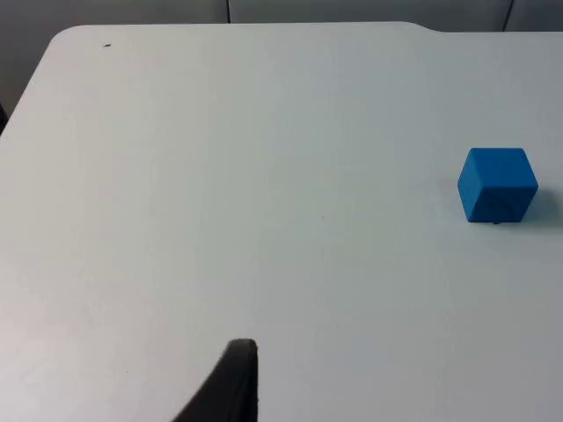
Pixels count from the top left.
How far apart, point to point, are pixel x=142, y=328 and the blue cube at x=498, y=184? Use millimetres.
333 mm
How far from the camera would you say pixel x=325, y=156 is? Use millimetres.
579 mm
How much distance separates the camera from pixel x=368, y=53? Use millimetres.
707 mm
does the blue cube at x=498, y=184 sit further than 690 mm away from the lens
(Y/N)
N
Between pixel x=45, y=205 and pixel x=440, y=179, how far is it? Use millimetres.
398 mm
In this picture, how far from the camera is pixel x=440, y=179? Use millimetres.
553 mm
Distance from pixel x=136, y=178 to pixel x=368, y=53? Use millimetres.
346 mm
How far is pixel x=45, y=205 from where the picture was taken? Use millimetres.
540 mm
